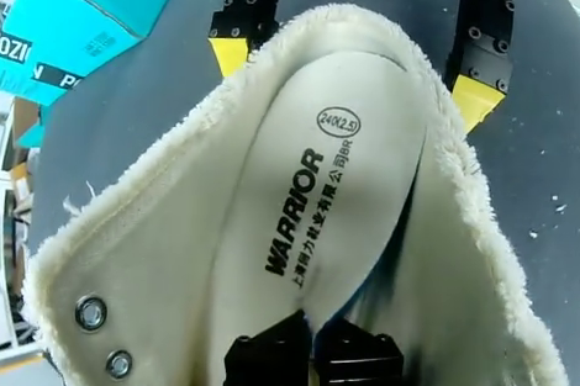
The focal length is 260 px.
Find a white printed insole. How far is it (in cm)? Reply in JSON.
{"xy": [333, 158], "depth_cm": 9.5}
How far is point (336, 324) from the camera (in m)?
0.090
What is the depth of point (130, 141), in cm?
15.3
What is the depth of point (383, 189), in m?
0.092
